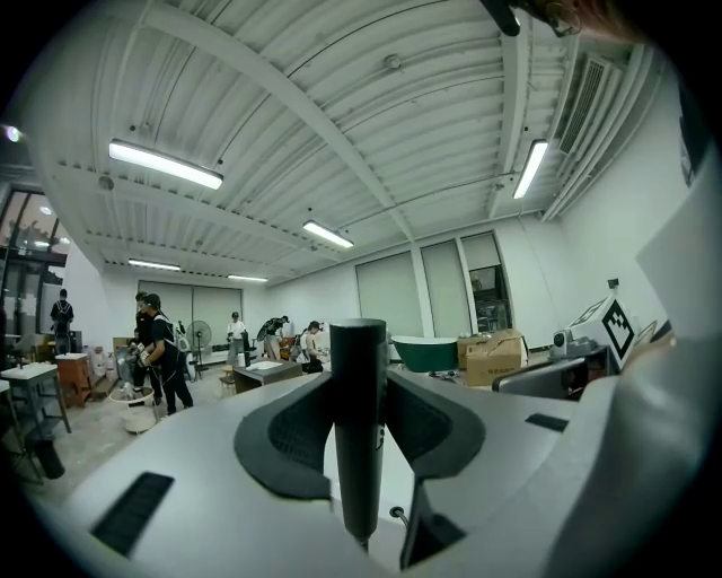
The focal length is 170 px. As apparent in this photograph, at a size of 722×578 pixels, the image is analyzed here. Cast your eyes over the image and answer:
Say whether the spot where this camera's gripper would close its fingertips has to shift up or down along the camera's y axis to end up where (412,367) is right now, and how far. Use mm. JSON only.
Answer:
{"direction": "down", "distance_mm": 1407}

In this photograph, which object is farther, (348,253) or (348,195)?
(348,253)

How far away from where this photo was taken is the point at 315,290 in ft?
16.50

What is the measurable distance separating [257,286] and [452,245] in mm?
6004

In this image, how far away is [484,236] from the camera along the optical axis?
9.982ft

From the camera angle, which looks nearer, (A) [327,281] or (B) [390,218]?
(B) [390,218]

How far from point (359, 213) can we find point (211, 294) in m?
4.65

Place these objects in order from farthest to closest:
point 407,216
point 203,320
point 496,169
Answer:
1. point 203,320
2. point 407,216
3. point 496,169

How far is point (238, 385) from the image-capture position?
5.290 feet

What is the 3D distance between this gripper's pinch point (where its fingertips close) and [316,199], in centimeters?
260.7

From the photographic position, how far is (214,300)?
13.507 ft

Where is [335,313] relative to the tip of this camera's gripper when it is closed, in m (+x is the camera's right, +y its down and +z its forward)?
(-0.584, 0.579, 4.547)

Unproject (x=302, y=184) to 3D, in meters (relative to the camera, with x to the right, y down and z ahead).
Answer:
(-0.684, -1.359, 1.918)

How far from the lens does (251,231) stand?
240.8 centimetres

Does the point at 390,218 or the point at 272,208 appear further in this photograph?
the point at 390,218

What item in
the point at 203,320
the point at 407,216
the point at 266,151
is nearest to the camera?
the point at 266,151

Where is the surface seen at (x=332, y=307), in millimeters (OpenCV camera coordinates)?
(-678, 481, 4714)

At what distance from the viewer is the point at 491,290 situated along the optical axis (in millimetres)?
2990

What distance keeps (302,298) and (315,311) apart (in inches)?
25.28

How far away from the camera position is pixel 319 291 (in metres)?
4.96

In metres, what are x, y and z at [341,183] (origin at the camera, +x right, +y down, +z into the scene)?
(-0.198, -1.405, 2.006)

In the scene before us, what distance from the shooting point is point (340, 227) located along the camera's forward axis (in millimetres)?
2895

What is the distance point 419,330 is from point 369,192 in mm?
2965

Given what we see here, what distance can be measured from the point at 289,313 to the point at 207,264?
9.379 feet

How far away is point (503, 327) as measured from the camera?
279.6 cm

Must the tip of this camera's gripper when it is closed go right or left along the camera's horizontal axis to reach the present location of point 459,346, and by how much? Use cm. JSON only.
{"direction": "right", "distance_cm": 175.5}

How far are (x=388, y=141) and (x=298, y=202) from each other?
147.3 cm
